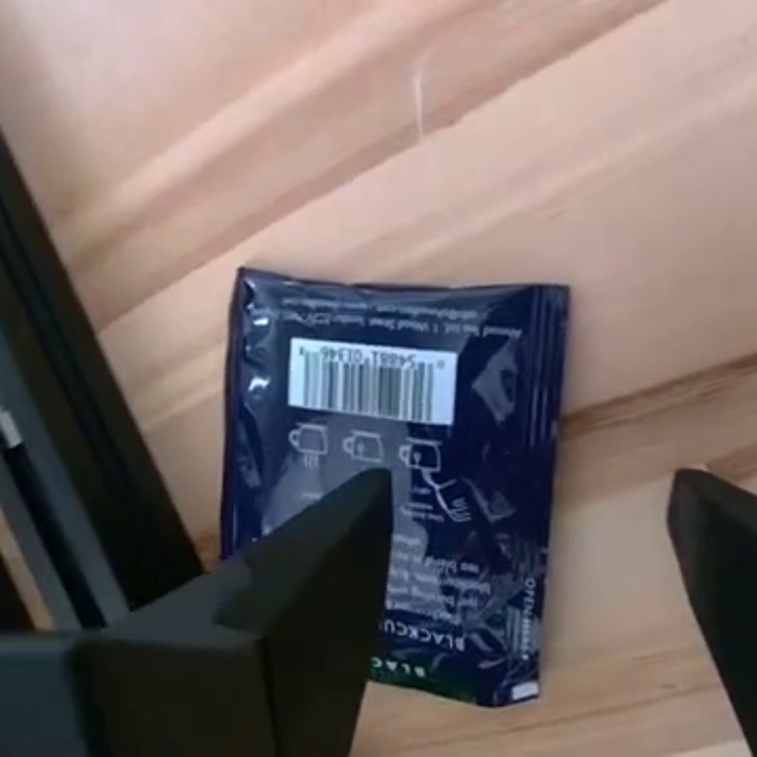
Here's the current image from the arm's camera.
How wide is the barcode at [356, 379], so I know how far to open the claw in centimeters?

Best guess: 1.2 centimeters.

